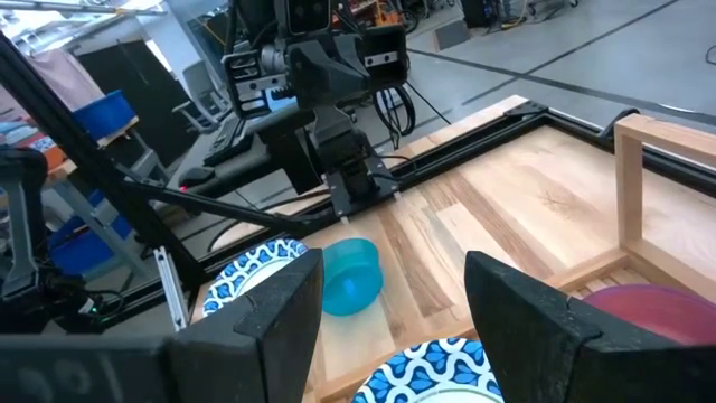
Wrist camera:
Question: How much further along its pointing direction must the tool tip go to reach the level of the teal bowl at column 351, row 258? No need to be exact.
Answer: I'd say 36 cm.

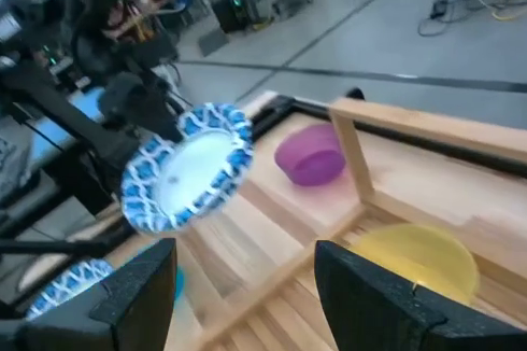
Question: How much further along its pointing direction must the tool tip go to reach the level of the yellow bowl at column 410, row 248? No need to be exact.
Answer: I'd say 22 cm.

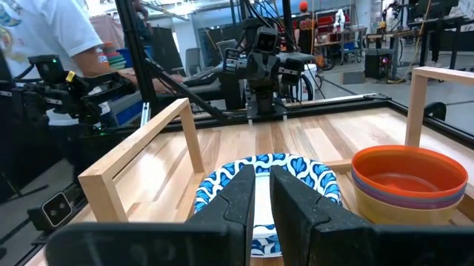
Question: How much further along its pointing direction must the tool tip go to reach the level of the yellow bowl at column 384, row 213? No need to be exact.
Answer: I'd say 14 cm.

